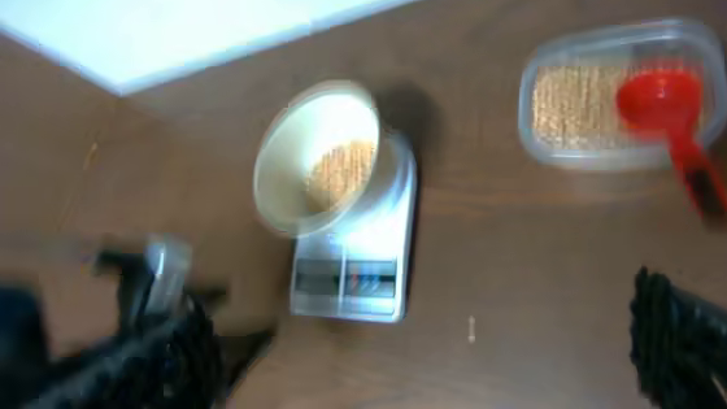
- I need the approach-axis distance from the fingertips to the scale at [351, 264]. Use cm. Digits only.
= 31.7
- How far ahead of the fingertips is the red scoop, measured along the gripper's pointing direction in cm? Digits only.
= 28.2
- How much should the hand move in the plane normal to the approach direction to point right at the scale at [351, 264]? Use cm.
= 6.7 to the left; 21.9 down
